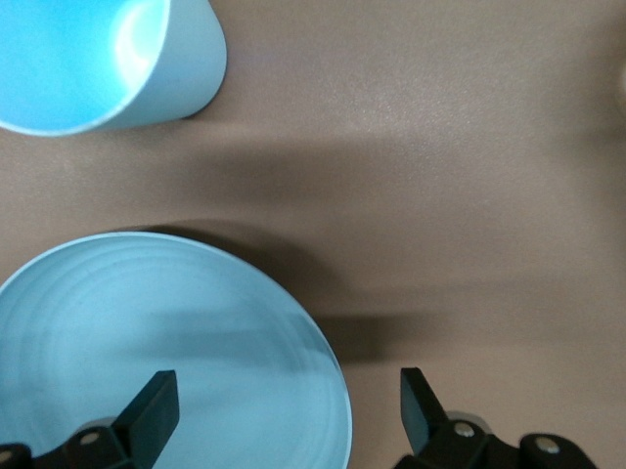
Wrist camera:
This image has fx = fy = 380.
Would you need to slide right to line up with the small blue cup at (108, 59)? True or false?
False.
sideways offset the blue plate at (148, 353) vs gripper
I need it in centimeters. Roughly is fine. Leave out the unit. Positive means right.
-8
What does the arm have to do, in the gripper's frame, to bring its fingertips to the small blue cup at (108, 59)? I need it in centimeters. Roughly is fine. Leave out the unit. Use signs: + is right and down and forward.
(-8, -14, 2)
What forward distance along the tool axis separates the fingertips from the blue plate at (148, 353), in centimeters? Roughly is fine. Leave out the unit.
5
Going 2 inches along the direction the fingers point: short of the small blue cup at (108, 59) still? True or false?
False.
